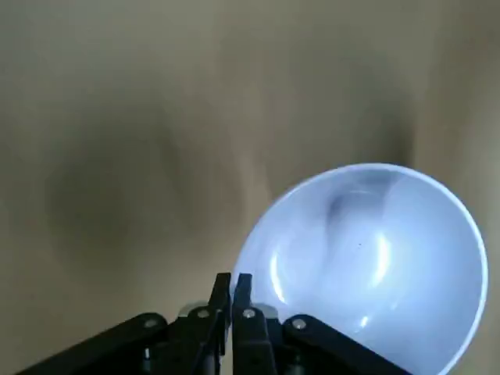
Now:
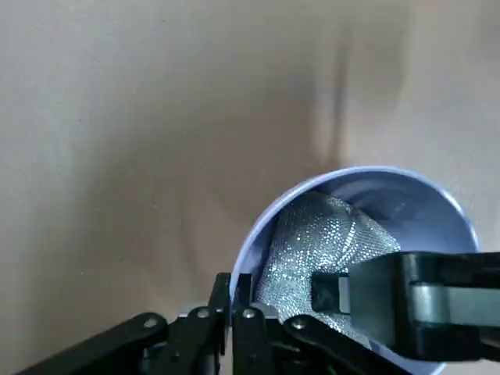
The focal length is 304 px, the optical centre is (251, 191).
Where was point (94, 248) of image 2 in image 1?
[206, 231]
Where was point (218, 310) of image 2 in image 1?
on the gripper
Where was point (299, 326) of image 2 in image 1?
on the gripper
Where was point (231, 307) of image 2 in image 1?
on the gripper
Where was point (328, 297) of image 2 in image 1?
moved
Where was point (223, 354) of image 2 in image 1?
on the gripper
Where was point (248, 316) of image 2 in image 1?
on the gripper
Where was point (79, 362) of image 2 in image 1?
on the gripper
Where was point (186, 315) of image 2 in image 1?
on the gripper
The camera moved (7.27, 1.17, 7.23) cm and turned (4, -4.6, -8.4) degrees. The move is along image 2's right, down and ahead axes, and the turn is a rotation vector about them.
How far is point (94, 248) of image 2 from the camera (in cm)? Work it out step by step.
Match in image 1: (206, 231)
Lens distortion: small
With the camera's turn undone = (206, 231) rotated by (-4, 4.6, 8.4) degrees = (223, 247)
Disparity in x = 223 - 94 = 129 px
Pixels from centre = 223 - 251 = -28 px
Depth = (focal length * move right - pixels from centre * move ahead) / disparity = (304 * 7.27 - (-28) * 7.23) / 129 = (2210.08 - (-202.44)) / 129 = 2412.52 / 129 = 18.7 cm
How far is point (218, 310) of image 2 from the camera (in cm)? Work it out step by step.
Match in image 1: it moves with the camera, so can't triangulate
Estimated depth: about 11.5 cm
